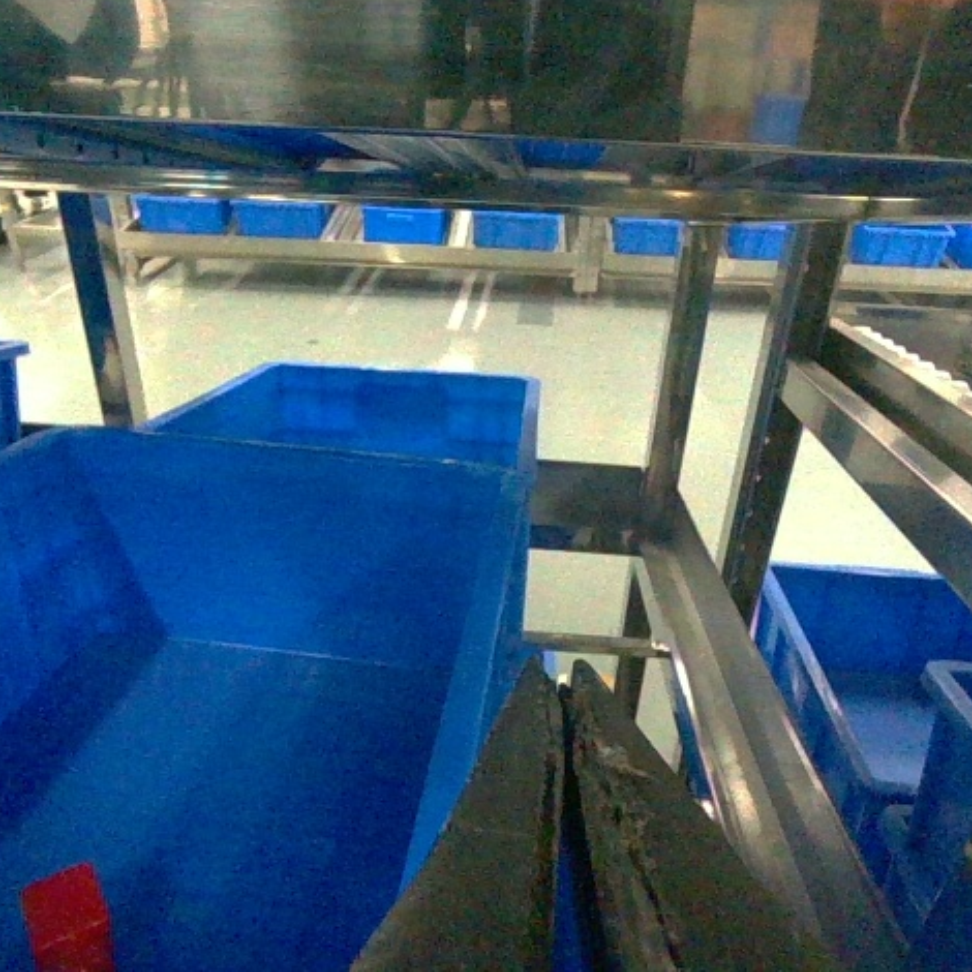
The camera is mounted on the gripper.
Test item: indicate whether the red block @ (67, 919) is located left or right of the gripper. left
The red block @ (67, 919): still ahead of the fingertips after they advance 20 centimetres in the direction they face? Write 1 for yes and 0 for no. 0
